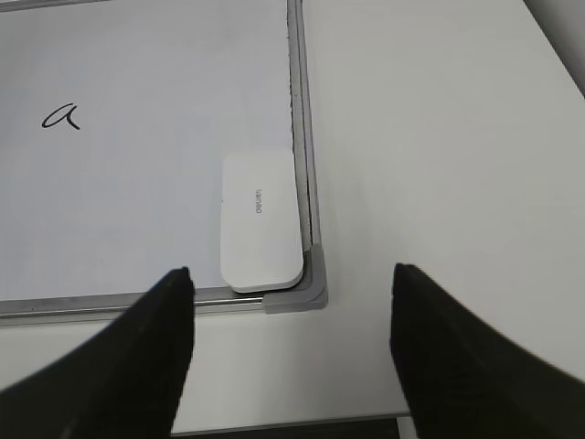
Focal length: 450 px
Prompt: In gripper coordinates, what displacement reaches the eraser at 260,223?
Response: 1.9 centimetres to the left, 8.5 centimetres down and 21.1 centimetres forward

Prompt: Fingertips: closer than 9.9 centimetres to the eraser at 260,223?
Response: no

